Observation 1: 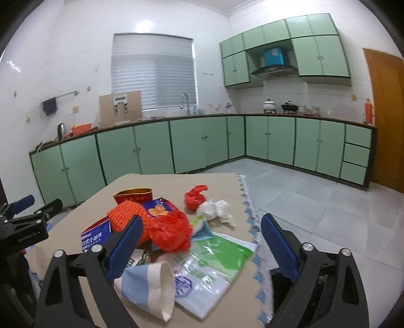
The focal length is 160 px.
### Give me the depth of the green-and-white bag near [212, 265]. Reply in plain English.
The depth of the green-and-white bag near [212, 265] is 20.6 centimeters.

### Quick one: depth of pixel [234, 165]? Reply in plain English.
From where the picture was taken, pixel [234, 165] is about 232.7 centimeters away.

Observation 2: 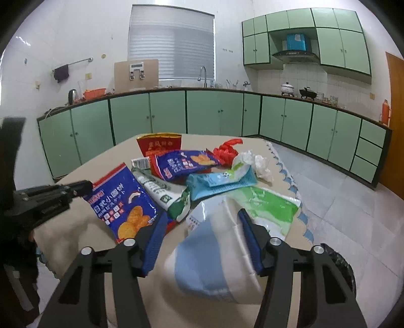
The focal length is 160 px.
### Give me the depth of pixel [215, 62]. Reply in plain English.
The camera's distance to pixel [215, 62] comes out to 212.7 centimeters.

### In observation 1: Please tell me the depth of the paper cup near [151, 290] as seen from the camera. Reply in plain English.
The paper cup near [151, 290] sits 13.6 centimeters from the camera.

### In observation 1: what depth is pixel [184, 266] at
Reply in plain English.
From the lens, pixel [184, 266] is about 20.3 centimeters away.

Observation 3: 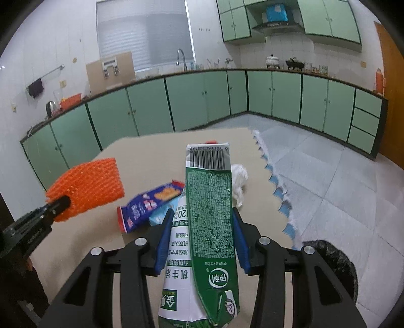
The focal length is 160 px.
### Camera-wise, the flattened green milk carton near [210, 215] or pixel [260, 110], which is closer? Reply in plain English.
Looking at the flattened green milk carton near [210, 215] and pixel [260, 110], what sits nearer the lens is the flattened green milk carton near [210, 215].

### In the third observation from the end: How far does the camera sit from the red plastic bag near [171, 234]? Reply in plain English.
The camera is separated from the red plastic bag near [171, 234] by 19.7 centimeters.

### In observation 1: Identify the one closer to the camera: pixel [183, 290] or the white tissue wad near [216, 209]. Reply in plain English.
Between pixel [183, 290] and the white tissue wad near [216, 209], the lens is nearest to pixel [183, 290].

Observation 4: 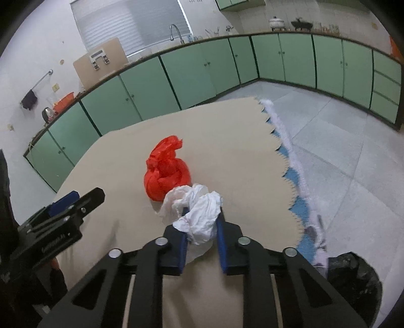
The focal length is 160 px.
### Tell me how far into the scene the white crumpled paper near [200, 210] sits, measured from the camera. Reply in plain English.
The photo places the white crumpled paper near [200, 210] at a depth of 10.4 centimeters.

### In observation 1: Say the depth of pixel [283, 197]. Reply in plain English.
Pixel [283, 197] appears at a camera distance of 131.0 centimeters.

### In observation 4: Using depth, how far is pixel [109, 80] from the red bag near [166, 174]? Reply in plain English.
The 3D distance between pixel [109, 80] and the red bag near [166, 174] comes to 147.5 centimeters.

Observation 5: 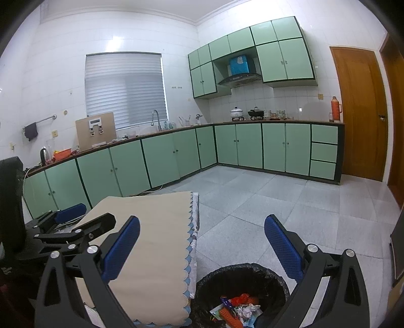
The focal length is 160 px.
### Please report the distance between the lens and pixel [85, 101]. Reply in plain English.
From the viewpoint of this photo, pixel [85, 101] is 159.2 centimeters away.

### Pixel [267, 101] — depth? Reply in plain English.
From where the picture was taken, pixel [267, 101] is about 231.1 centimeters away.

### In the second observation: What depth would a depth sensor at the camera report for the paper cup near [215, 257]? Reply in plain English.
From where the picture was taken, the paper cup near [215, 257] is about 9.9 centimeters away.

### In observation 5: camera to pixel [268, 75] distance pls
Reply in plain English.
The camera sees pixel [268, 75] at a depth of 175.2 centimeters.

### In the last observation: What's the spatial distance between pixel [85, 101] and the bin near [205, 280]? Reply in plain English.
The actual distance between pixel [85, 101] and the bin near [205, 280] is close to 249.4 centimeters.

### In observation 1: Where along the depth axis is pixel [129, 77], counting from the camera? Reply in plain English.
The camera depth at pixel [129, 77] is 176.4 centimeters.

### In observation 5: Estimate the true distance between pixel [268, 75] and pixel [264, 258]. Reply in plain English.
In the real scene, pixel [268, 75] and pixel [264, 258] are separated by 220.3 centimeters, point to point.

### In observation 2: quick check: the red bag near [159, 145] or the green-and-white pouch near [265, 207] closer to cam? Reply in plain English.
Of the red bag near [159, 145] and the green-and-white pouch near [265, 207], the one in front from the camera's view is the green-and-white pouch.

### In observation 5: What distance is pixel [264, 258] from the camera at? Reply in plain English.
Seen from the camera, pixel [264, 258] lies at a depth of 82.0 centimeters.

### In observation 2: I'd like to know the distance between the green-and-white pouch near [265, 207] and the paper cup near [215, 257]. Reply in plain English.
Going straight from the green-and-white pouch near [265, 207] to the paper cup near [215, 257] covers 12.8 centimeters.

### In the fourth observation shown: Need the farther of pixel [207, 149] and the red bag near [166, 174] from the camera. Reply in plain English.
Of pixel [207, 149] and the red bag near [166, 174], the more remote from the camera is pixel [207, 149].

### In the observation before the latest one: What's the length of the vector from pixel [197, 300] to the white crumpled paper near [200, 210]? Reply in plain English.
Pixel [197, 300] and the white crumpled paper near [200, 210] sit about 7.4 centimeters from each other.

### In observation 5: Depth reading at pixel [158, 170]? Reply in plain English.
Looking through the camera, pixel [158, 170] is about 207.2 centimeters away.

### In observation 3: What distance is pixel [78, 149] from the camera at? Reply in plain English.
Along the camera's viewing axis, pixel [78, 149] is 119.7 centimeters out.

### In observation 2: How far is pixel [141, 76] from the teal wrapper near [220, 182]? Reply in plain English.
Measured in 3D, the distance from pixel [141, 76] to the teal wrapper near [220, 182] is 183.0 centimeters.

